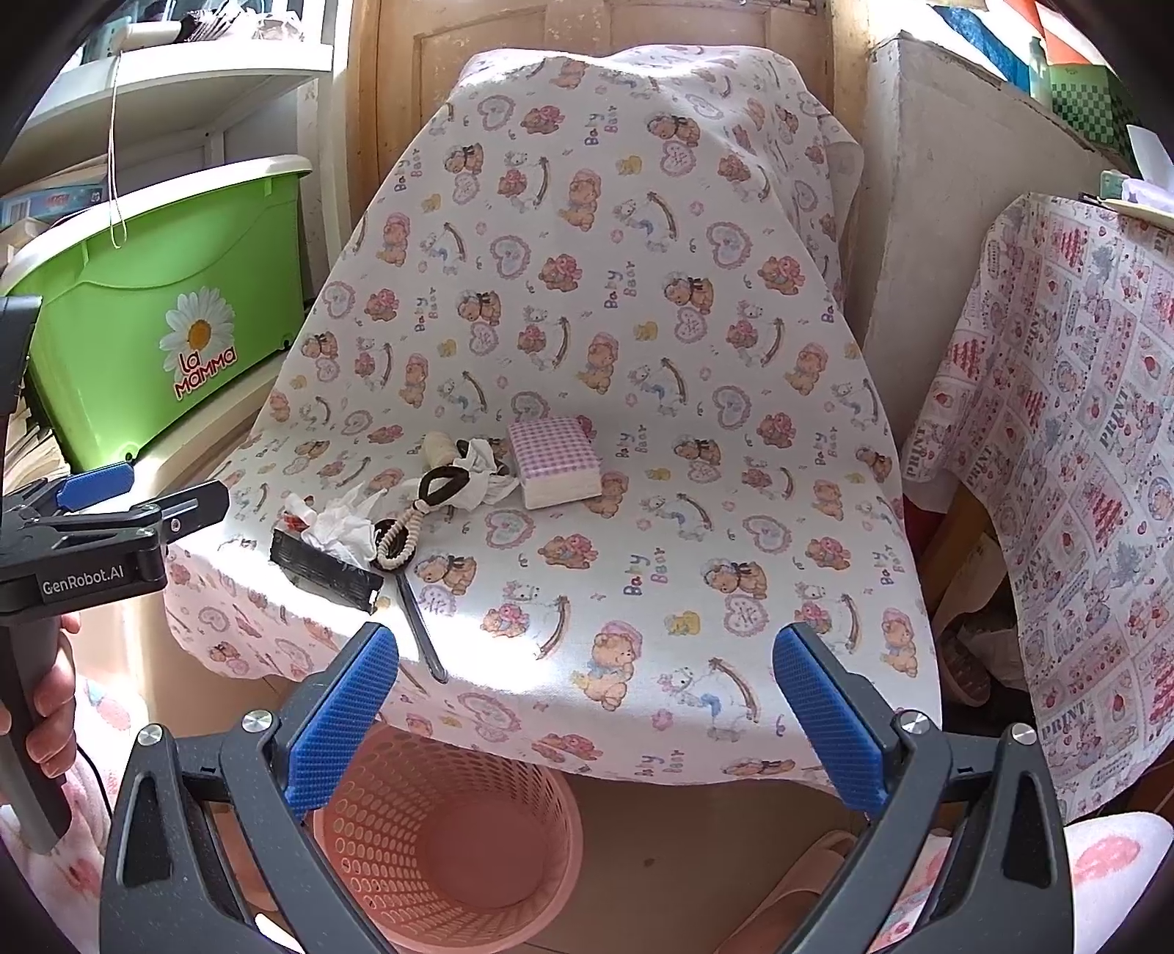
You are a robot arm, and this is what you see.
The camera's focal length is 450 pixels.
As a shutter curtain closes across the frame starting from the left, which is hidden last, the black wrapper or the pink checked packet at pixel x=554, y=463? the pink checked packet
To set a block down between the crumpled white tissue and the pink checked packet at pixel x=554, y=463 in the image, which side of the crumpled white tissue should it go on, left or right? right
